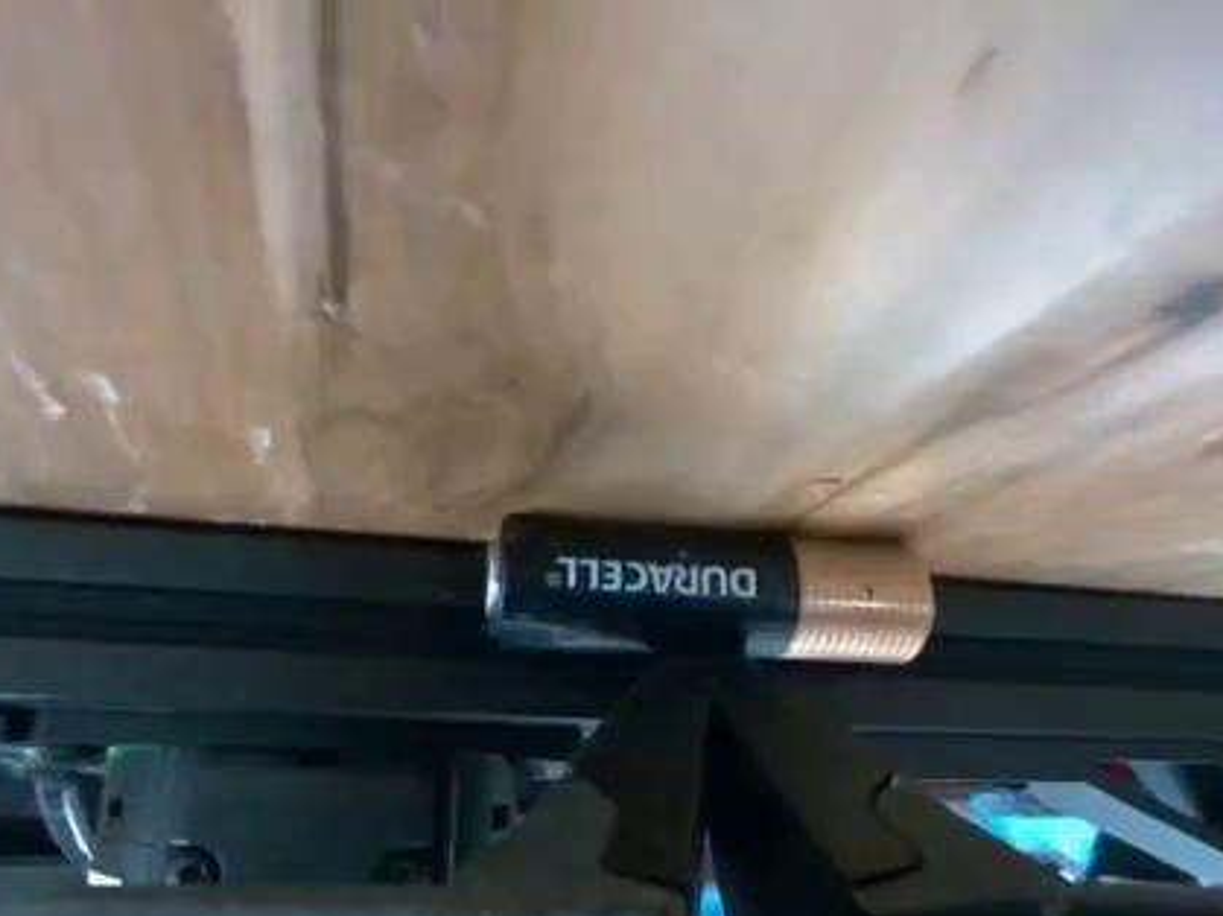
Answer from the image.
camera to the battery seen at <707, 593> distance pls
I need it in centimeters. Estimated at 10.0 centimeters.
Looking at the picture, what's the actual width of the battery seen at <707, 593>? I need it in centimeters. My estimate is 1.4 centimeters.
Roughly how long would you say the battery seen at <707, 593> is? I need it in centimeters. Somewhere around 4.9 centimeters.
